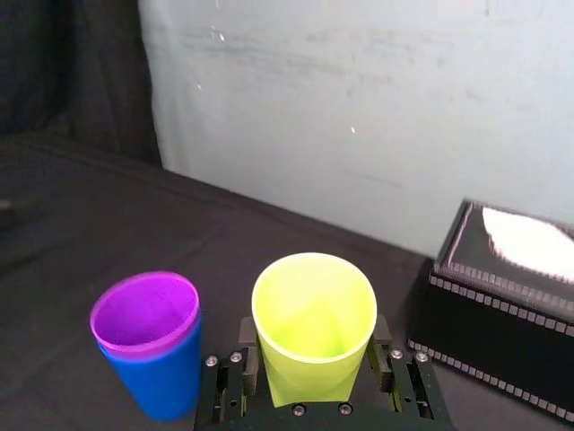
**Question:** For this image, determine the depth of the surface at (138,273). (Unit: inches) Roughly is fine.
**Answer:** 15 in

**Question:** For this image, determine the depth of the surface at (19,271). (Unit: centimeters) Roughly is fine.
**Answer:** 38 cm

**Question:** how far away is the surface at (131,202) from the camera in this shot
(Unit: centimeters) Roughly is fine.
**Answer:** 51 cm

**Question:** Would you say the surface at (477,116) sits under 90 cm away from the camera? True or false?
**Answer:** true

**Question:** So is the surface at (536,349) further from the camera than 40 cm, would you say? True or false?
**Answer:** false

